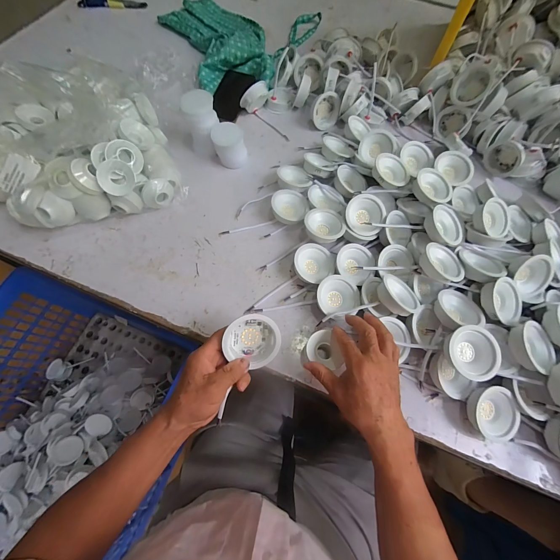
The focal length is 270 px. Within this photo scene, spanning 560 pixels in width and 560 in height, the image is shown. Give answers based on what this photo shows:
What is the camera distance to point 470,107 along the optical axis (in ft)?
1.849

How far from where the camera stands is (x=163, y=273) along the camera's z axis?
18.51 inches

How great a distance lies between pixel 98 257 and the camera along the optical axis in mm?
480

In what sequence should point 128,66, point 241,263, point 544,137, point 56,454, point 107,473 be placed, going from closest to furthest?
1. point 107,473
2. point 241,263
3. point 544,137
4. point 128,66
5. point 56,454

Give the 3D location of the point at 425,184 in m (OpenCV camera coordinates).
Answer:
(0.262, -0.172, 0.481)

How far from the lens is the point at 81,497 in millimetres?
276

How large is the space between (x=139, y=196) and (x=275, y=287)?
29.8 centimetres

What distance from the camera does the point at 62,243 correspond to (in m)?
0.491

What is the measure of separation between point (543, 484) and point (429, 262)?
1.086 feet

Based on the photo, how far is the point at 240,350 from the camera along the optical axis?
0.351m

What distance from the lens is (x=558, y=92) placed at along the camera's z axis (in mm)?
493

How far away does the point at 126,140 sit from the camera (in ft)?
1.515

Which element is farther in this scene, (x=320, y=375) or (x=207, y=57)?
(x=207, y=57)

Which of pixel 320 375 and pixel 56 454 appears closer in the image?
pixel 320 375

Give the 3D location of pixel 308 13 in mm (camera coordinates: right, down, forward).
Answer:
(82, -772, 775)

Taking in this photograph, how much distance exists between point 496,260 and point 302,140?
0.445m

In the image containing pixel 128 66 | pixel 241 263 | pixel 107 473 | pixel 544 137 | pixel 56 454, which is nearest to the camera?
pixel 107 473

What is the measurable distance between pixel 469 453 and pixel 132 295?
0.558 m

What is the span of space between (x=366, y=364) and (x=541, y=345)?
283 mm

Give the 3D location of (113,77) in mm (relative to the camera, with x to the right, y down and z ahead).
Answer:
(-306, -370, 489)

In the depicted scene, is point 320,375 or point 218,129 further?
point 218,129

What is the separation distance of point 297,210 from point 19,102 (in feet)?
1.915

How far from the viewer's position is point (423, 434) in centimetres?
38.2
